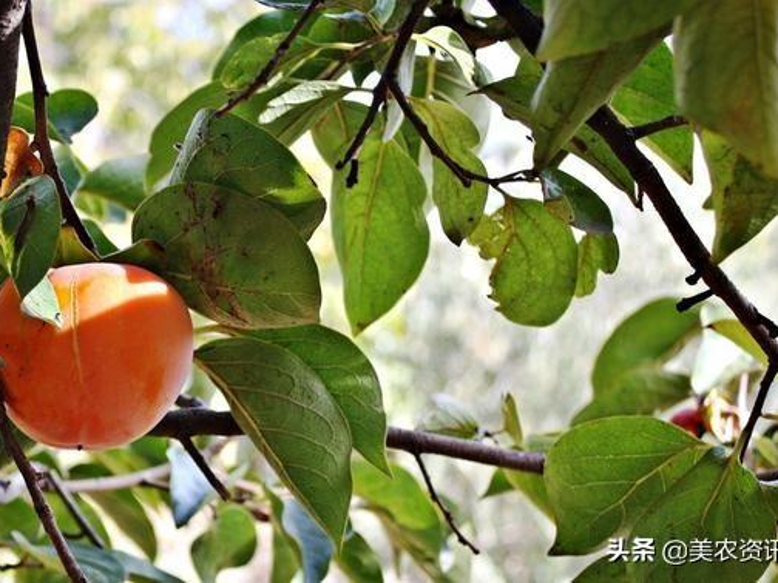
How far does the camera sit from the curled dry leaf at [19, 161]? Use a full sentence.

Measured from the camera, the curled dry leaf at [19, 161] is 65.7 cm away.

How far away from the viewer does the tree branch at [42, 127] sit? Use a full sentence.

Relative to the camera, the tree branch at [42, 127] sits at a depth of 66.1 cm.

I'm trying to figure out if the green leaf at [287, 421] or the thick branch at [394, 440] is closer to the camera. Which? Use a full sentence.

In the depth comparison of the green leaf at [287, 421] and the thick branch at [394, 440], the closer one is the green leaf.

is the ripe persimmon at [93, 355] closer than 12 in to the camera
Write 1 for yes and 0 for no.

0

